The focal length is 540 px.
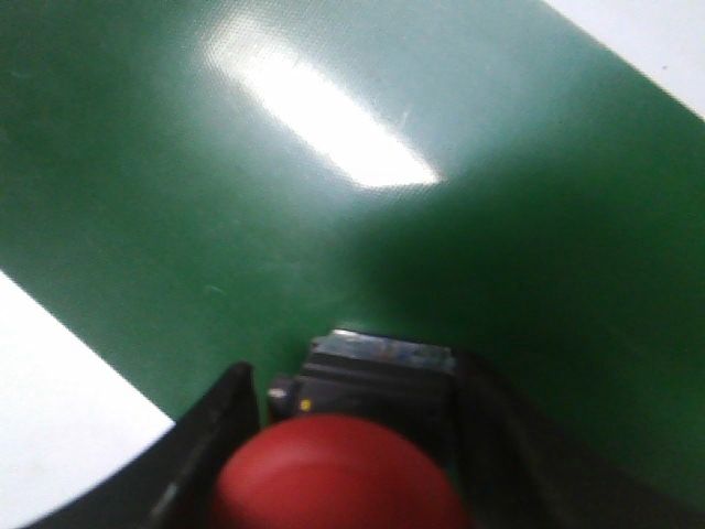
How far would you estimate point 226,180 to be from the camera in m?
0.151

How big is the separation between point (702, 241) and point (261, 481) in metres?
0.118

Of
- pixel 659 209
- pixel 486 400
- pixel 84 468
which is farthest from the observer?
pixel 84 468

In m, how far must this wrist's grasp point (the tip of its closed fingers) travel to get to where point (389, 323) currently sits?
0.033

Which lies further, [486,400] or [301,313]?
[301,313]

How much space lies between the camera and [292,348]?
5.94 inches

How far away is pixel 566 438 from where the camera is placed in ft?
0.264

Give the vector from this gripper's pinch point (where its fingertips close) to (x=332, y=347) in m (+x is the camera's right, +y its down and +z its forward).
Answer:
(-0.007, -0.011, 0.001)

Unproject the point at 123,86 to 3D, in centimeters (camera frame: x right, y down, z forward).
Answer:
(-6.4, -4.7, 15.5)

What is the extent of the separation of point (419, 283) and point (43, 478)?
210 mm

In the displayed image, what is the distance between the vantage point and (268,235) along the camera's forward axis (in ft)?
0.493

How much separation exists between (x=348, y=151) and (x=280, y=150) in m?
0.019

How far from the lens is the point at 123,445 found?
24.1cm

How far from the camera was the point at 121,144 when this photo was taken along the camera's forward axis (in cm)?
15.6

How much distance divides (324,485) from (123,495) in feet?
0.087

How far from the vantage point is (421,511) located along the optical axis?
0.077m

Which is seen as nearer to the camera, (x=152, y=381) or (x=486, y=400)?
(x=486, y=400)

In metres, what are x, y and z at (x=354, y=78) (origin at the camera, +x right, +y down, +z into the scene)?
(0.001, -0.046, 0.144)

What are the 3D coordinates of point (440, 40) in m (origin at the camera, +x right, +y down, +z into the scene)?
(0.023, -0.054, 0.140)

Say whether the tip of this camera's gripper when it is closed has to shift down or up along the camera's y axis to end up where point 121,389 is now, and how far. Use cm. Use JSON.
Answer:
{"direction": "down", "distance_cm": 2.8}

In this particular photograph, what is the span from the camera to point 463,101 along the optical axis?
0.458 ft

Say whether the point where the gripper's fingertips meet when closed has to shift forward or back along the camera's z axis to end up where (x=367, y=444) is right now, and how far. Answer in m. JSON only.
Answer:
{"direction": "back", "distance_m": 0.033}

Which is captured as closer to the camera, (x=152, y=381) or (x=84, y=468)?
(x=152, y=381)

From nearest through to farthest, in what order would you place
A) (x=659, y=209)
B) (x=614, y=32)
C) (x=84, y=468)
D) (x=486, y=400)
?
(x=486, y=400)
(x=659, y=209)
(x=614, y=32)
(x=84, y=468)

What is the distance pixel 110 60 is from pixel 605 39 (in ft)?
0.544

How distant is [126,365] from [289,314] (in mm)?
52

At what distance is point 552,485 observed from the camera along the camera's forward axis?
2.69 inches
